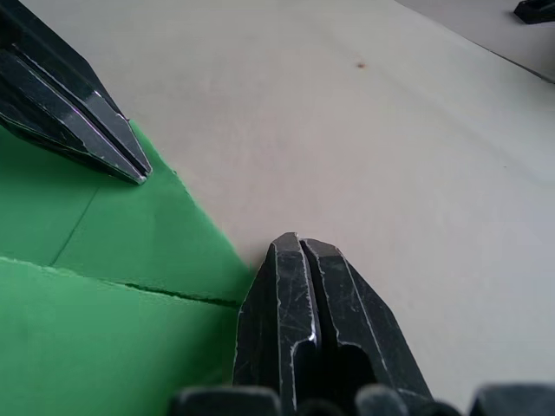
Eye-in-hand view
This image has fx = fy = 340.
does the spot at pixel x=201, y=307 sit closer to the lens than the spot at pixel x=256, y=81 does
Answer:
Yes.
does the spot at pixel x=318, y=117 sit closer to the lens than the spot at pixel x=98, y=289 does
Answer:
No.
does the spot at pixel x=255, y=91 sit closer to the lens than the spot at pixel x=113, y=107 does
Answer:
No.
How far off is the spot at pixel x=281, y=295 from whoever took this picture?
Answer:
~2.6 inches.
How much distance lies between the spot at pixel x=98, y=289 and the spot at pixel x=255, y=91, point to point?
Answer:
~3.9 inches.
